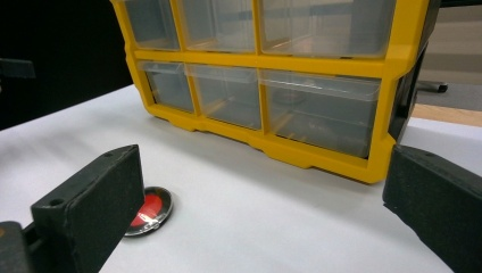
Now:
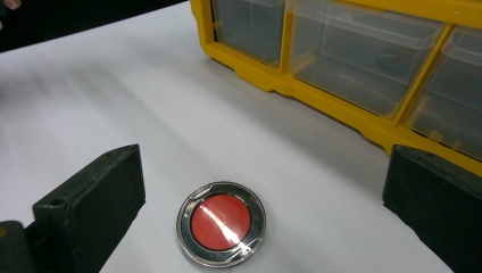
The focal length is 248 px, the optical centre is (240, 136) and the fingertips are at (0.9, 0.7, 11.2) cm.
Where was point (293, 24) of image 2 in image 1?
[195, 82]
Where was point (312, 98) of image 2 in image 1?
[217, 128]
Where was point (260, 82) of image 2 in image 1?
[185, 125]
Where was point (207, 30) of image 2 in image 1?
[147, 96]
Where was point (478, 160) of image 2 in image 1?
[318, 146]
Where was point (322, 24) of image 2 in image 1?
[223, 81]
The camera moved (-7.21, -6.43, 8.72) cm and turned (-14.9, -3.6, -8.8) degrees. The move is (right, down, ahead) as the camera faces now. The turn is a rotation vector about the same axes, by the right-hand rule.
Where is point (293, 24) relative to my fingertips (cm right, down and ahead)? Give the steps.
Same point in image 1: (195, 82)
Lens distortion: small
Corrected for the turn = (195, 82) rotated by (14.9, 3.6, 8.8) degrees = (222, 4)
Parallax in x = 222 - 293 = -71 px
Pixels from centre = 222 - 240 = -18 px
Depth = (focal length × move right - pixels from centre × move ahead) / parallax = (248 × (-7.21) - (-18) × 8.72) / (-71) = (-1788.08 - (-156.96)) / (-71) = -1631.12 / (-71) = 23.0 cm
Right of the camera = (x - centre x) × depth / focal length = (293 - 240) × 23.0 / 248 = 4.9 cm
Down from the camera = (y - centre y) × depth / focal length = (24 - 136) × 23.0 / 248 = -10.4 cm
Offset = (right, down, depth) - fingertips = (4.9, -10.4, 23.0) - (0.9, 0.7, 11.2) = (4.0, -11.1, 11.8) cm
Between the fingers? no
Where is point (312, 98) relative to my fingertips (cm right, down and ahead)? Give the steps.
Same point in image 1: (217, 128)
Lens distortion: small
Corrected for the turn = (217, 128) rotated by (14.9, 3.6, 8.8) degrees = (239, 59)
Parallax in x = 239 - 312 = -73 px
Pixels from centre = 239 - 240 = -1 px
Depth = (focal length × move right - pixels from centre × move ahead) / parallax = (248 × (-7.21) - (-1) × 8.72) / (-73) = (-1788.08 - (-8.72)) / (-73) = -1779.36 / (-73) = 24.4 cm
Right of the camera = (x - centre x) × depth / focal length = (312 - 240) × 24.4 / 248 = 7.1 cm
Down from the camera = (y - centre y) × depth / focal length = (98 - 136) × 24.4 / 248 = -3.7 cm
Offset = (right, down, depth) - fingertips = (7.1, -3.7, 24.4) - (0.9, 0.7, 11.2) = (6.2, -4.4, 13.2) cm
Between the fingers? no
